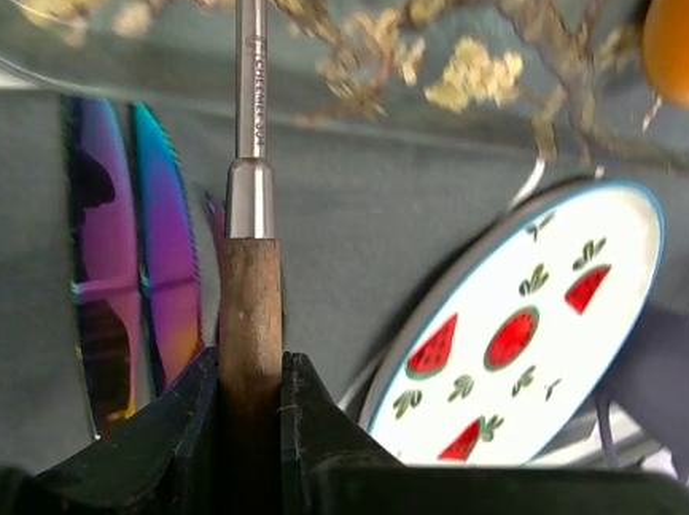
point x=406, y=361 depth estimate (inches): 10.4
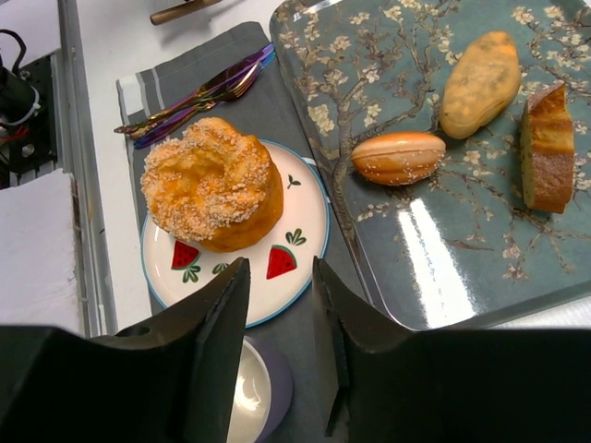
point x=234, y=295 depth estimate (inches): 4.4
